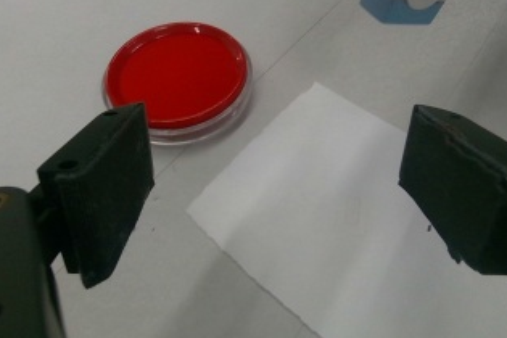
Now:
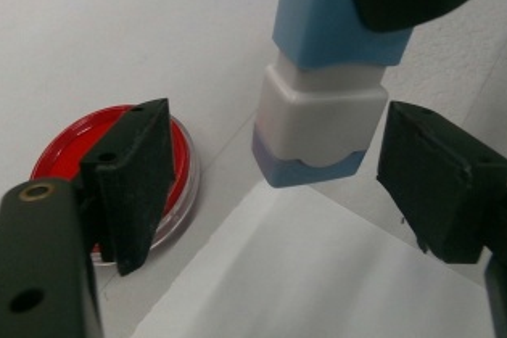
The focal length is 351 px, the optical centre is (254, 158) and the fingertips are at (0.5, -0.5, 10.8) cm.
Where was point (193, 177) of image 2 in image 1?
[248, 86]
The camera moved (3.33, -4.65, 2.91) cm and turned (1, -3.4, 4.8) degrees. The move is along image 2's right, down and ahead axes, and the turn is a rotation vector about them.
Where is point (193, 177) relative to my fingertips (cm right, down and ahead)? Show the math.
In image 1: (248, 86)
Lens distortion: small
With the camera's turn undone = (248, 86) rotated by (-1, 3.4, -4.8) degrees = (263, 92)
Parallax in y = 92 - 177 = -85 px
Pixels from centre = 92 - 158 = -66 px
Depth = (focal length * move down - pixels from centre * move ahead) / parallax = (351 * (-4.65) - (-66) * 2.91) / (-85) = (-1632.15 - (-192.06)) / (-85) = -1440.09 / (-85) = 16.9 cm
Right of the camera = (x - centre x) * depth / focal length = (193 - 254) * 16.9 / 351 = -2.9 cm
Down from the camera = (y - centre y) * depth / focal length = (177 - 158) * 16.9 / 351 = 0.9 cm
Offset = (right, down, depth) - fingertips = (-2.9, 0.9, 16.9) - (0.5, -0.5, 10.8) = (-3.4, 1.4, 6.1) cm
Between the fingers? no
